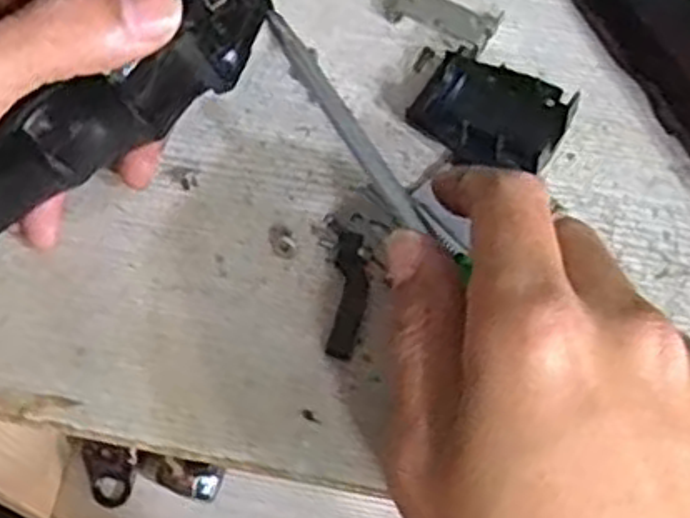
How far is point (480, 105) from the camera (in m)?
0.331
